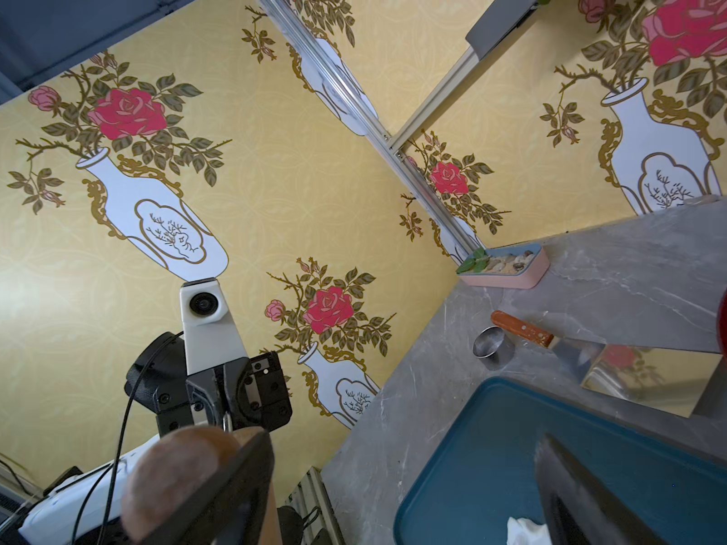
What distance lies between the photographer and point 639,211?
0.520 m

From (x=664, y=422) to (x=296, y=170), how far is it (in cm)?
79.5

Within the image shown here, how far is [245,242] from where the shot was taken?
2.476ft

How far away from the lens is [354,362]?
0.829 m

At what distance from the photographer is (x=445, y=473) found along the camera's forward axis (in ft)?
1.446

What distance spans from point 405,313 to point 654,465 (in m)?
0.641

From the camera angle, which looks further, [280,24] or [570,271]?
[280,24]

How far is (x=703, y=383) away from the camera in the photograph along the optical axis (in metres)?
0.276

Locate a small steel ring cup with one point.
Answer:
[494, 346]

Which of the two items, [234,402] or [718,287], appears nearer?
[234,402]

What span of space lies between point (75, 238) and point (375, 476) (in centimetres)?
71.5

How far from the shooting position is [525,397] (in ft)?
1.394

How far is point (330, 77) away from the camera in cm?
81.6

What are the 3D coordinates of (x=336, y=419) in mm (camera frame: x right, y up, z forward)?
(-67, -357, 806)

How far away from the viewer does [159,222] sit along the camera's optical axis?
70.4 centimetres

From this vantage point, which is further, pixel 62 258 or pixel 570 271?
pixel 62 258

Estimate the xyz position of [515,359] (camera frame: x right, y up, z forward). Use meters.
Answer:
(0.260, -0.139, 0.499)

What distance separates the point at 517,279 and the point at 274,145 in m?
0.639
